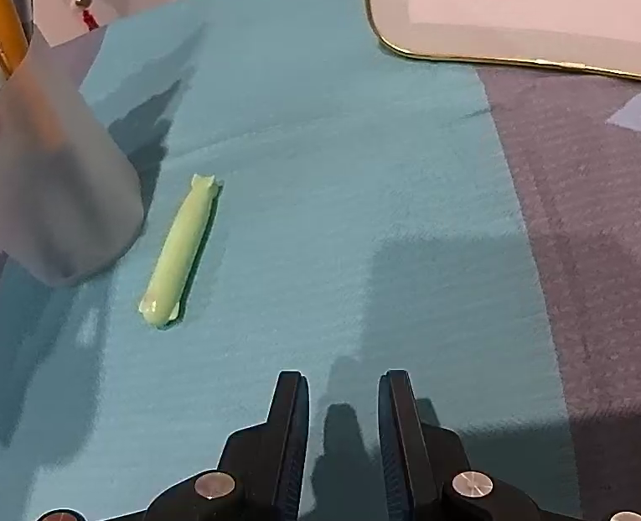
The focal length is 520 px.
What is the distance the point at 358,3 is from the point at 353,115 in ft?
0.33

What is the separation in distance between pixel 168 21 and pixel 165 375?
269mm

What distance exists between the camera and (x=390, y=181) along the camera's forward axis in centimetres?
19.6

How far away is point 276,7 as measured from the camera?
11.71 inches

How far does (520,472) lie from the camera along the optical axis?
0.421 ft

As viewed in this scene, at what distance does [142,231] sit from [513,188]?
15.7 centimetres

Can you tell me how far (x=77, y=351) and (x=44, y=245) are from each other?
0.152 feet

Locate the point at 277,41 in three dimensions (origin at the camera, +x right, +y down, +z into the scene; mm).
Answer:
(-25, -123, 273)

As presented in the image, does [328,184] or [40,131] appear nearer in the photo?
[40,131]

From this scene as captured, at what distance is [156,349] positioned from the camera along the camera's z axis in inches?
7.31

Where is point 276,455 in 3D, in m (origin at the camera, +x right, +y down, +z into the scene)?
(-0.008, 0.035, 0.089)

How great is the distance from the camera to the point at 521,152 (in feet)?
0.61

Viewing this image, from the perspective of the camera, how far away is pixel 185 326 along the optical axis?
18.7 cm

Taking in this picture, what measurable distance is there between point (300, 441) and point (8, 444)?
158mm

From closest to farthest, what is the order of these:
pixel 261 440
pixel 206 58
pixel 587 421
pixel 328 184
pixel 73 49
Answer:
1. pixel 261 440
2. pixel 587 421
3. pixel 328 184
4. pixel 206 58
5. pixel 73 49

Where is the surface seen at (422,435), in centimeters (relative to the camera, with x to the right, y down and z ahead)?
(1.9, 3.3, 9.1)

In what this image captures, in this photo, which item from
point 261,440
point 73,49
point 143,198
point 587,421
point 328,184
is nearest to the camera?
point 261,440

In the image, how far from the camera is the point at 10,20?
14.3 centimetres

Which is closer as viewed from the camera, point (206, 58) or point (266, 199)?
point (266, 199)

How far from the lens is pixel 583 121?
184 mm

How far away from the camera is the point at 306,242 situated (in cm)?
19.2

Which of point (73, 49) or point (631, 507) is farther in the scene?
point (73, 49)

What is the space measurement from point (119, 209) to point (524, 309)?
165 millimetres
